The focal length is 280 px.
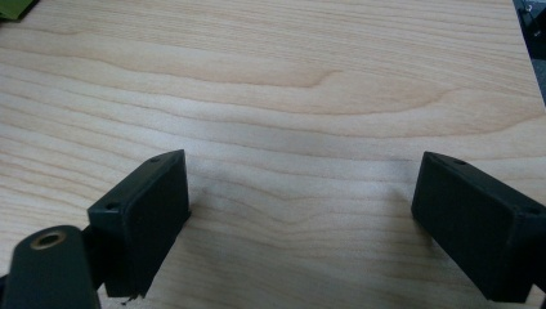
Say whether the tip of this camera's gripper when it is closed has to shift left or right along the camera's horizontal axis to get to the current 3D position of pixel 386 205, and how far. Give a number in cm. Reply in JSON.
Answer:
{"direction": "right", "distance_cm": 3.3}

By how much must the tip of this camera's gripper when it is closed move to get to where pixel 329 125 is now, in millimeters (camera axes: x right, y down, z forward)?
(15, -19, 5)

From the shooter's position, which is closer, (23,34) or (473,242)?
(473,242)

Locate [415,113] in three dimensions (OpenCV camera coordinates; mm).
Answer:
(62, -17, 120)

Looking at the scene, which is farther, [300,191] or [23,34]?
[23,34]

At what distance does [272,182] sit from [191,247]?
3.7cm

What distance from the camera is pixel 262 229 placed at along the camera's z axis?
0.098m

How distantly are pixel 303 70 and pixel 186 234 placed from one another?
8.8 centimetres

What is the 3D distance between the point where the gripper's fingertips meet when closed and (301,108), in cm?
2.8

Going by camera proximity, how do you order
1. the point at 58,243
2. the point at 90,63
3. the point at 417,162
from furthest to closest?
the point at 90,63, the point at 417,162, the point at 58,243

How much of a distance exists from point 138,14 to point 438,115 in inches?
6.29

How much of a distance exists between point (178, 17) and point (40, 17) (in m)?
0.075

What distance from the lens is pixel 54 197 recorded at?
10.4 cm

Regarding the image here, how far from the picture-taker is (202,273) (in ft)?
0.300

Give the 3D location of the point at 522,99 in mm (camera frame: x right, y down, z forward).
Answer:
(111, -24, 123)

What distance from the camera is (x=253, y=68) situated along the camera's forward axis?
0.436 feet

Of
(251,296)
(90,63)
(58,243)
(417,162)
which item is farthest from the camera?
(90,63)

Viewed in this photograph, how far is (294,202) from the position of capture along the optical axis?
10.3 centimetres

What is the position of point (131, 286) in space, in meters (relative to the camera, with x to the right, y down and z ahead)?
(-0.032, 0.030, 0.063)

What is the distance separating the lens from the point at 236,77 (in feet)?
0.427

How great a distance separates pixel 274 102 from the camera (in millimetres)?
123

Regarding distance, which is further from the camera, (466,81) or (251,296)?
(466,81)

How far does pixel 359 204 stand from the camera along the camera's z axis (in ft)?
0.335

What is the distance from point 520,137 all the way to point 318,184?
0.287ft

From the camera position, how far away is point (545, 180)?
0.347ft

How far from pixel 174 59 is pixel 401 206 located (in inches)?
4.71

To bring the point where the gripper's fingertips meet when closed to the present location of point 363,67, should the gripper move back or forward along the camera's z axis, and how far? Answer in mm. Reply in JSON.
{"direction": "forward", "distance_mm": 20}
